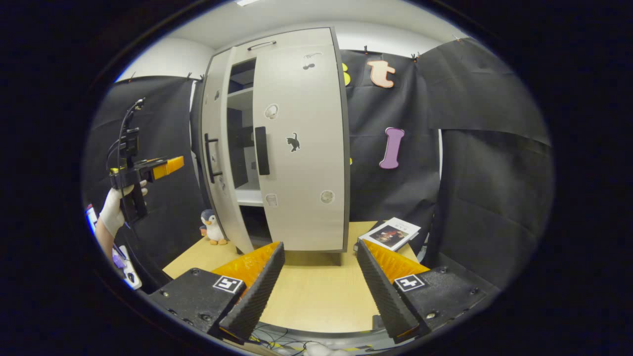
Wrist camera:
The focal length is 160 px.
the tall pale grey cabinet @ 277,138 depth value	38.2 cm.
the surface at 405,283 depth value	6.2 cm.
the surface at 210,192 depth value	46.7 cm.
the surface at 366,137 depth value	85.7 cm.
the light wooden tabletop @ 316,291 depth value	42.1 cm.
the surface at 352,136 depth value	86.6 cm.
